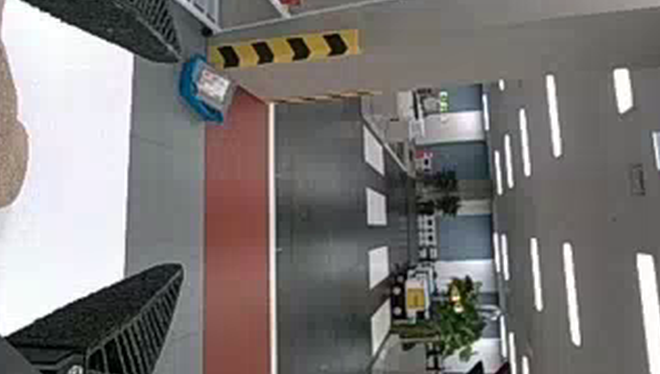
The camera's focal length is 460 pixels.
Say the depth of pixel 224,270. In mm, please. Depth: 2443mm.
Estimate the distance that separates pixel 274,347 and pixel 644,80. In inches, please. It's about 130.1in.
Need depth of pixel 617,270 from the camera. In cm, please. Roughly 409.4cm.
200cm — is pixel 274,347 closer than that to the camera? no
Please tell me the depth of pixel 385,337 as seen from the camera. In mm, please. 7788mm or so.
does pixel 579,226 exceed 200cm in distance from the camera yes
